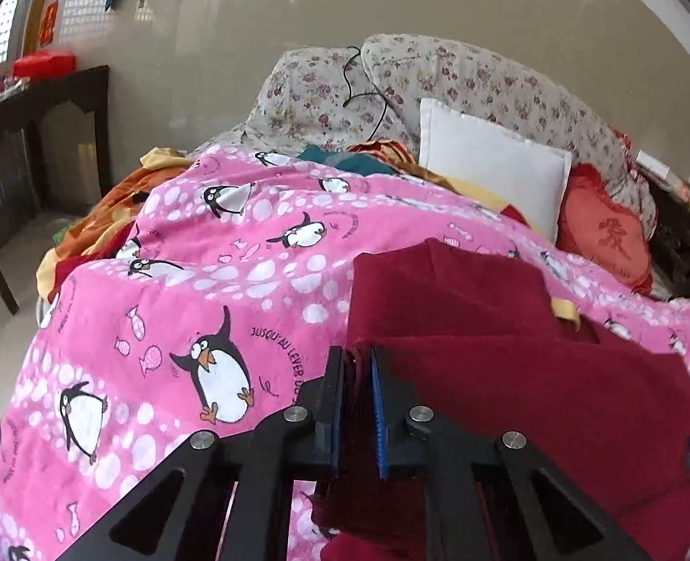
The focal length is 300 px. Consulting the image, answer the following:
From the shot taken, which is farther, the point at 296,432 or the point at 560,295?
the point at 560,295

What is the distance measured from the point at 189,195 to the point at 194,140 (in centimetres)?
99.2

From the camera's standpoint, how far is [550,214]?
0.572m

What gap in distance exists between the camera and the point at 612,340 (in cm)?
21.3

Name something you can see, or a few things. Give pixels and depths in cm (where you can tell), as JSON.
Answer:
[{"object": "dark red garment", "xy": [532, 372], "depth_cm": 12.0}, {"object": "dark side table", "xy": [28, 127]}, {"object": "pink penguin-print blanket", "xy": [204, 298], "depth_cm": 15.9}]

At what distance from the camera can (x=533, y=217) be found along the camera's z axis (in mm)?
548

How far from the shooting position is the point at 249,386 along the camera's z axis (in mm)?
135

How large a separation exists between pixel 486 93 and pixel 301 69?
46.0 centimetres

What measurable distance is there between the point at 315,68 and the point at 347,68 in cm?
7.6

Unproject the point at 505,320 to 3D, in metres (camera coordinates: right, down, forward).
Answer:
(0.087, 0.022, 0.147)

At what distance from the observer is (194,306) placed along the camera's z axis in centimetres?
15.6

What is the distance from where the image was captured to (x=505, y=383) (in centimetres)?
11.6

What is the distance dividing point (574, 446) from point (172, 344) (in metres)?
0.218

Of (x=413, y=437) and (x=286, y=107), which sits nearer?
(x=413, y=437)

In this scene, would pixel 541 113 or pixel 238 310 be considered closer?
pixel 238 310

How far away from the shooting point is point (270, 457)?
2.37 inches

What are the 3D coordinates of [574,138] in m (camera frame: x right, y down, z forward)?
(0.634, -0.403, 0.591)

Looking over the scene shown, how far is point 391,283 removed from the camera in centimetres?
14.4
